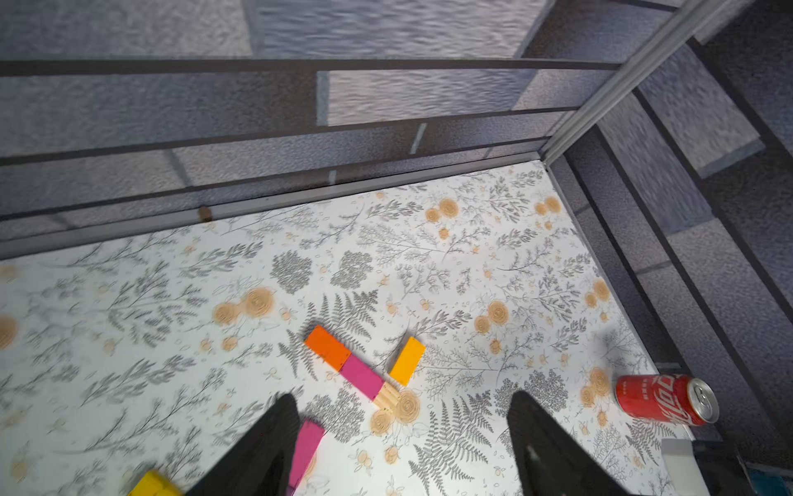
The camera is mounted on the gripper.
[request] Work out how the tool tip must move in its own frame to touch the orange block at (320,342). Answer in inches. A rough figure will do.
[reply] 4 to the left / 8 down / 9 forward
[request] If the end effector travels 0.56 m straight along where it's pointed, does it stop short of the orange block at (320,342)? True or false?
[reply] false
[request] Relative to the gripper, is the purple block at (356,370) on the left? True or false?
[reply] true
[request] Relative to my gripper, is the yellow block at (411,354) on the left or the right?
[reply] right
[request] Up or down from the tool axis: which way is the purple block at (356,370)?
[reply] down
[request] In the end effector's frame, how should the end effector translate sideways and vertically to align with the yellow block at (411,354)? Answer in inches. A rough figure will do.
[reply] 1 to the right / 9 down
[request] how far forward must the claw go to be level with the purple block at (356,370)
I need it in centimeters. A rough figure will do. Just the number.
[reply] 21
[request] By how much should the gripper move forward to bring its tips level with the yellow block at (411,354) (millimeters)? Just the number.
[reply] 240
